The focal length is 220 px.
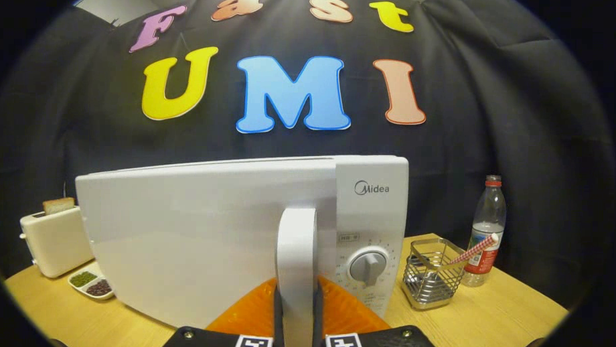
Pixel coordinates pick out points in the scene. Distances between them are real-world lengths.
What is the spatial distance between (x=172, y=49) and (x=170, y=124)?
1.296 feet

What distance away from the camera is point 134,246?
139mm

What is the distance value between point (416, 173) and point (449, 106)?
335mm

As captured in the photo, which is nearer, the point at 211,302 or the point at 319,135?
the point at 211,302

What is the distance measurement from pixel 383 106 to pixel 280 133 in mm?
344

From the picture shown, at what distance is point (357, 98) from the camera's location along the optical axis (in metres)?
0.65

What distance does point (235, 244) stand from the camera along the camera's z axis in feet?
0.44

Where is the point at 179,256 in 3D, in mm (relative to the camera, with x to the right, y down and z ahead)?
(-99, 71, 136)

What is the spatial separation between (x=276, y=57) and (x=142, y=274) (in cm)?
73.6

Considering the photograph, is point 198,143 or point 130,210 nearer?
point 130,210

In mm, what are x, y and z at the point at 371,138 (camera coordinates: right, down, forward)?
(195, -125, 645)

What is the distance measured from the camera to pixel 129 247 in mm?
139

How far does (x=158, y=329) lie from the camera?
167 mm

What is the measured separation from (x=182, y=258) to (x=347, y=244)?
0.14 metres

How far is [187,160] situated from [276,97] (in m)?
0.35

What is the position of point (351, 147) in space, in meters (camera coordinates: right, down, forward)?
(0.128, -0.089, 0.641)

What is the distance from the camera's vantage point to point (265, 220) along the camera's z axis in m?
0.13

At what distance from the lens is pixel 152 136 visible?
0.59 metres

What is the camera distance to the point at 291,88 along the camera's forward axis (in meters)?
0.63

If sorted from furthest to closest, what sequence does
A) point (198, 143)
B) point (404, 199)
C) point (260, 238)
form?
1. point (198, 143)
2. point (404, 199)
3. point (260, 238)

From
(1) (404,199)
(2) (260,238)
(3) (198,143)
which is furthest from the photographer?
(3) (198,143)

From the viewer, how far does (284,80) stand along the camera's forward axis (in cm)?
62.9

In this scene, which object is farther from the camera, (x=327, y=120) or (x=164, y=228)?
(x=327, y=120)
